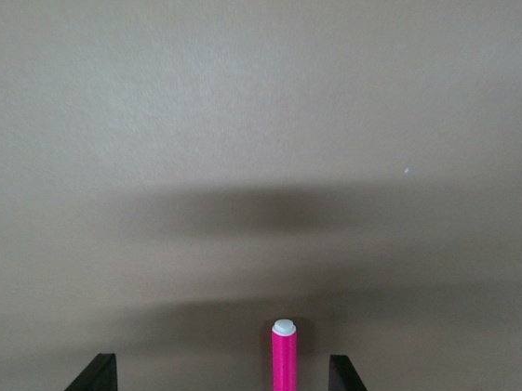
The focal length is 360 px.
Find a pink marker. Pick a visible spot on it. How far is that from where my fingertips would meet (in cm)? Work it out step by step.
Where the fingertips would meet: at (224, 363), depth ≈ 16.4 cm
Pink marker: at (284, 329), depth ≈ 23.3 cm
Forward = object depth − fingertip depth = 23.3 − 16.4 = 6.9 cm
Right of the fingertips ≈ 3.5 cm
Down from the fingertips ≈ 0.4 cm
Total distance = √(forward² + right² + down²) = √(6.9² + 3.5² + 0.4²) = 7.7 cm
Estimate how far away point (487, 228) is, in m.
0.23
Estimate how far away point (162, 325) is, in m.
0.24
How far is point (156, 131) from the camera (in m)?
0.21
